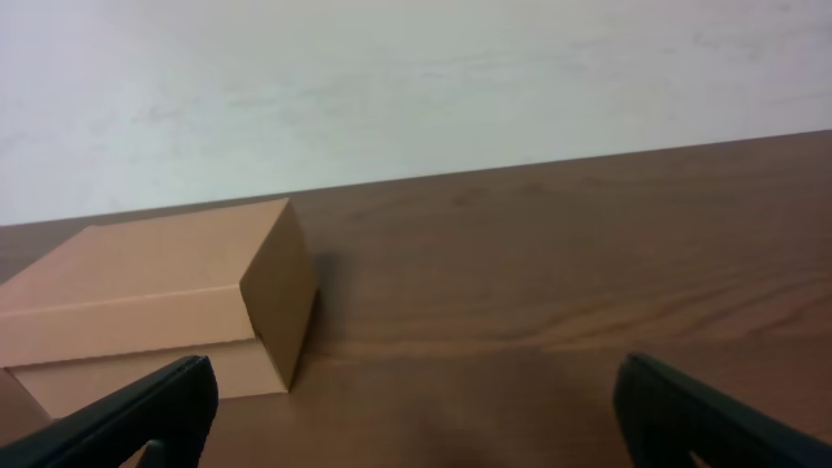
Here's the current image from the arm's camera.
[INFO] the box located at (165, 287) left/right of gripper: left
[INFO] gripper approach offset of the box (m): 0.154
